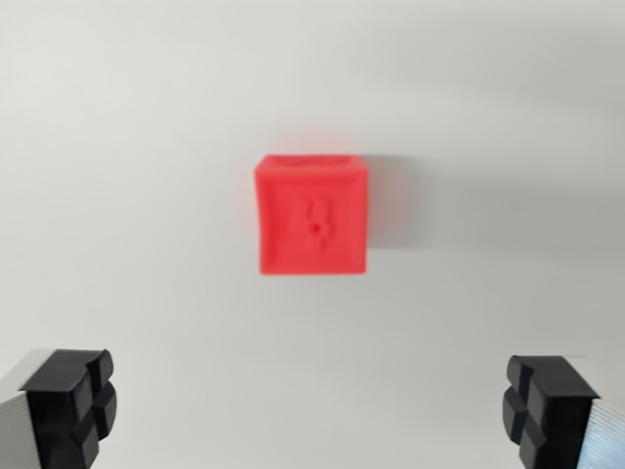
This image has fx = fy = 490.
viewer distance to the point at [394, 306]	30.4 cm
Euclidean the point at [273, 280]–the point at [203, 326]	5.4 cm
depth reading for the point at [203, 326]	30.7 cm
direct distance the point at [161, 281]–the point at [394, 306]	14.2 cm
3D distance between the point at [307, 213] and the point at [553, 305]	17.1 cm
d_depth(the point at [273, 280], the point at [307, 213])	6.0 cm
